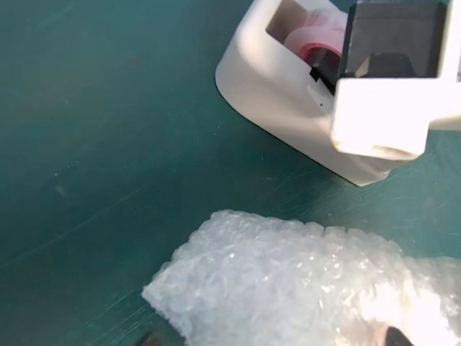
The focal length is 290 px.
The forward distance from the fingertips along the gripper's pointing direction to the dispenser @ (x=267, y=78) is 7.4 centimetres.
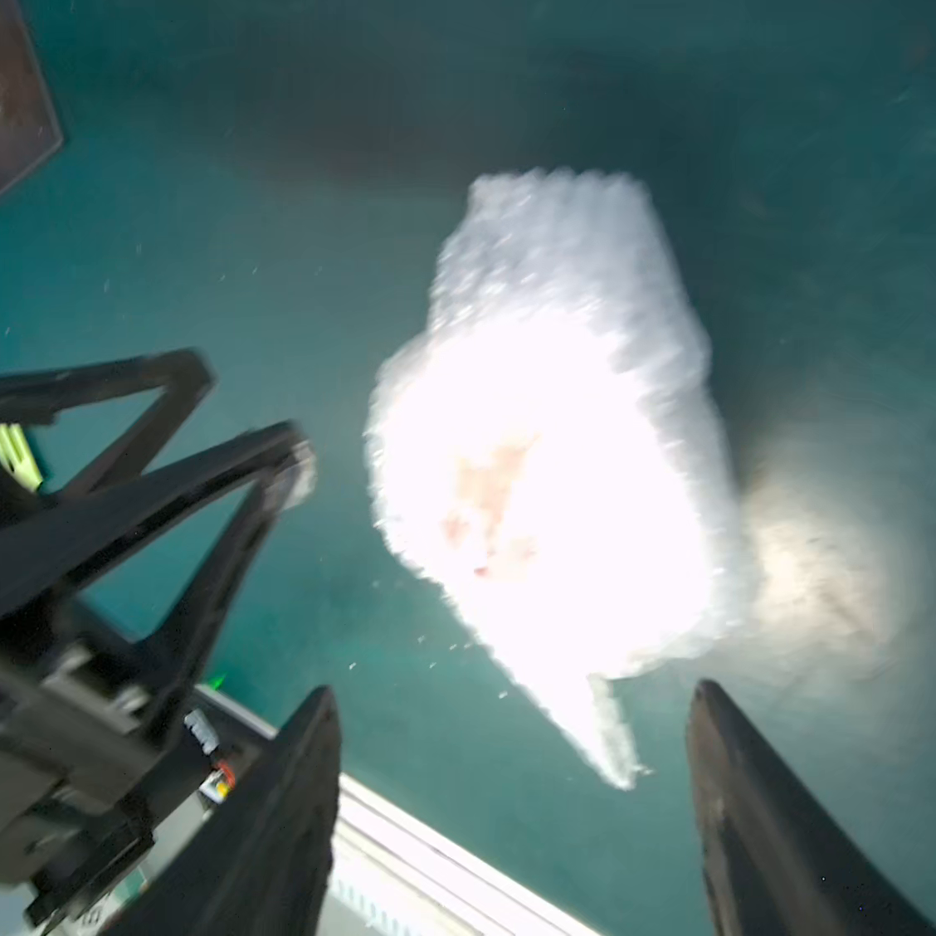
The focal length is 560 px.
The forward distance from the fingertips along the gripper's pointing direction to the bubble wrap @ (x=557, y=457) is 7.2 centimetres.
